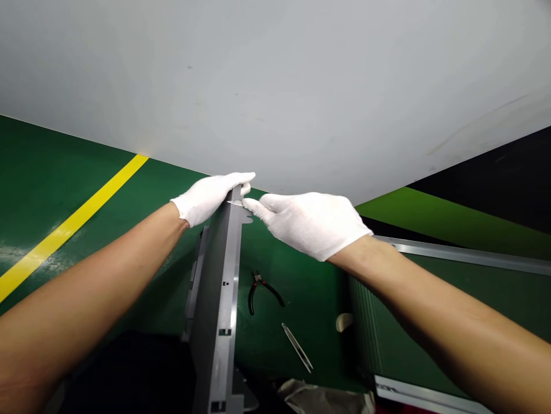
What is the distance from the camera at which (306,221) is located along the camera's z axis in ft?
0.655

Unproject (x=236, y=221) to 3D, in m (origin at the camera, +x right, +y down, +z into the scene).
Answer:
(-0.051, 0.026, 0.232)

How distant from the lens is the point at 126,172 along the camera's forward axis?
556mm

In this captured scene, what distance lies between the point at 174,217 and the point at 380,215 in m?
1.202

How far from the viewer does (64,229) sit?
391 millimetres

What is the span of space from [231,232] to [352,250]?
12.7cm

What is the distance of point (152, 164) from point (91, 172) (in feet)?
0.672

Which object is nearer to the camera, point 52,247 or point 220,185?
point 220,185

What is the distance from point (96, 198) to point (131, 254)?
52.0cm

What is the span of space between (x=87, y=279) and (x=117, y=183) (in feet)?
1.855

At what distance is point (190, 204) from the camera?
22.0 centimetres

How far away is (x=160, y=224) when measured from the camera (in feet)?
0.657

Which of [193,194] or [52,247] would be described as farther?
[52,247]

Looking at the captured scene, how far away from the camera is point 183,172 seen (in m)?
0.674

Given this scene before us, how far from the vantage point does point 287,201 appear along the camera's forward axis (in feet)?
0.672

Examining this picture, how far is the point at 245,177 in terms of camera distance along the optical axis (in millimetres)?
270

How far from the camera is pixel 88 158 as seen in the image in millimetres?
495

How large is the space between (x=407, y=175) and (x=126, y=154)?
0.998 m

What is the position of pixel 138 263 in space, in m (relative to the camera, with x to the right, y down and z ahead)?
(-0.153, 0.085, 0.173)

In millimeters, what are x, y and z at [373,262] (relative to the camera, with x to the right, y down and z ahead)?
(86, 68, 195)
